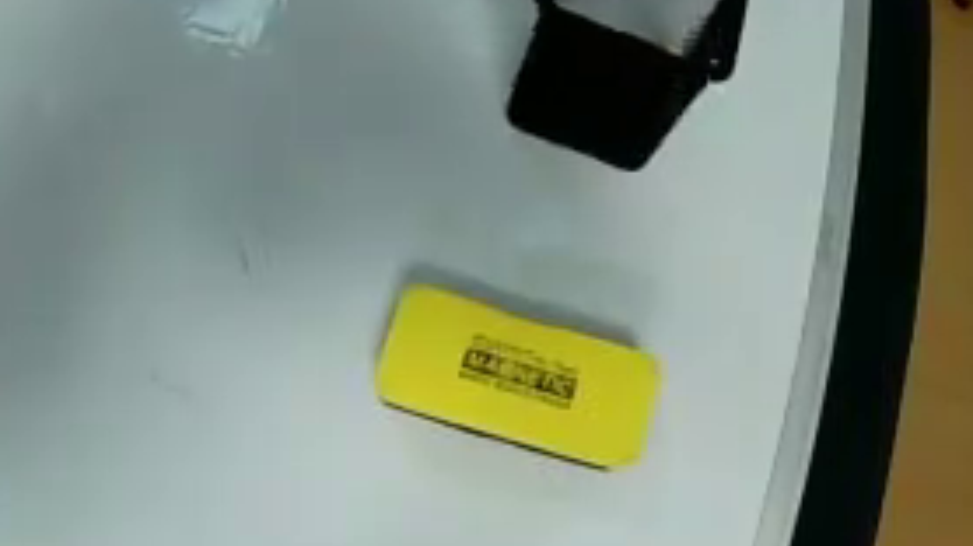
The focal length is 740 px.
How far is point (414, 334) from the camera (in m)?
0.29
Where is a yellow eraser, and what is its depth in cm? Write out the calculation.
Location: (463, 362)
Edges: (386, 338), (650, 419)
Size in pixels = sqrt((650 - 386)^2 + (419 - 338)^2) = 276 px
Physical size: about 10.9 cm
Distance from the camera = focal length * physical size / size in pixels = 740 * 10.9 / 276 = 29.2 cm
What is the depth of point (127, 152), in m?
0.33
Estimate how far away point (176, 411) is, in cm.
29.4
